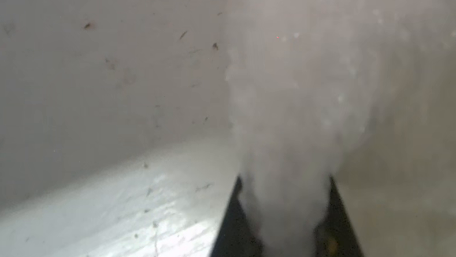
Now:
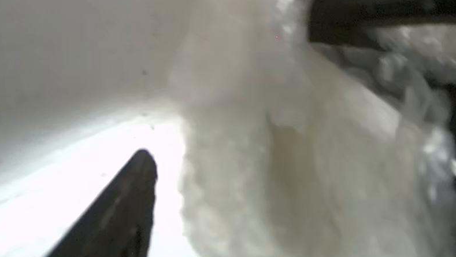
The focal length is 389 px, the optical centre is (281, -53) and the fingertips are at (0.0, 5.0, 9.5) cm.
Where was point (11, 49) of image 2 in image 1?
[19, 145]
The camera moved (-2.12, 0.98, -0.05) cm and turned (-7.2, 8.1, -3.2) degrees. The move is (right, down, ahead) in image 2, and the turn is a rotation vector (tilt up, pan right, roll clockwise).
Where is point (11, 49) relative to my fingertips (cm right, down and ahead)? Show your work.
Match in image 1: (19, 145)
Lens distortion: small
Without the rotation = (19, 145) rotated by (7.2, -8.1, 3.2) degrees = (-62, 88)
Shift in x = -62 - 11 = -73 px
Pixels from centre = -62 - 281 = -343 px
Depth = (focal length × move right - pixels from centre × move ahead) / shift = (389 × (-2.12) - (-343) × (-0.05)) / (-73) = (-824.68 - 17.15) / (-73) = -841.83 / (-73) = 11.5 cm
Right of the camera ≈ -8.0 cm
Down from the camera ≈ 2.8 cm
From the fingertips = (right, down, depth) - fingertips = (-8.0, 2.8, 11.5) - (0.0, 5.0, 9.5) = (-8.0, -2.2, 2.0) cm
Would closing now pinch that exact spot? no
